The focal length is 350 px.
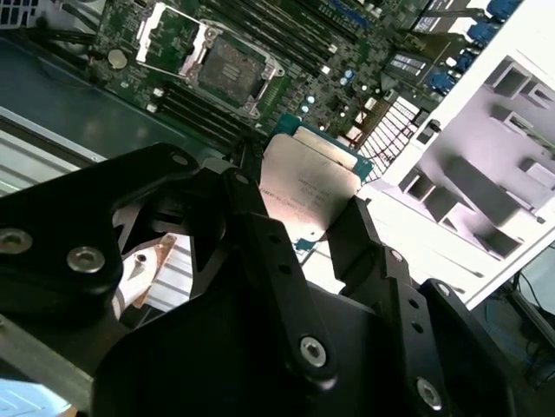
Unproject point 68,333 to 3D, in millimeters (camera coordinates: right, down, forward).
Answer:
(-38, 23, 62)

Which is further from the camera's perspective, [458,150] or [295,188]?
[458,150]

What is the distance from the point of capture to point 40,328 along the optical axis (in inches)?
2.36

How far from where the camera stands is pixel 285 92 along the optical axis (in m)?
0.391

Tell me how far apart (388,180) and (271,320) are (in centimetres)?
23.4

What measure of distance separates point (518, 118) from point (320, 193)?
365mm

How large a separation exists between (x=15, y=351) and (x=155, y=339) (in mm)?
25

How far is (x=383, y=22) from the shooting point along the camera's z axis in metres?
0.357

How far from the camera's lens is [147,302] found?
583 mm

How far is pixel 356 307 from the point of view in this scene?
3.64 inches

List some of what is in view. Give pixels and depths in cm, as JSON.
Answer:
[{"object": "cpu", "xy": [310, 186], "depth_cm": 15.1}]

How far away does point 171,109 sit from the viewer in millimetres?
400

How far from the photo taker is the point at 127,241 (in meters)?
0.102

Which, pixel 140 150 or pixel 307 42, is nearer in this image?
pixel 140 150

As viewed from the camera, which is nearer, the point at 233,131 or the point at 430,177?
the point at 233,131

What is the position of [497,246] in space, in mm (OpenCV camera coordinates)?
(319, 58, 491)

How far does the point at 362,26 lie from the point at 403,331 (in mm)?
357

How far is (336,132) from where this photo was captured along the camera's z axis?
41.2cm
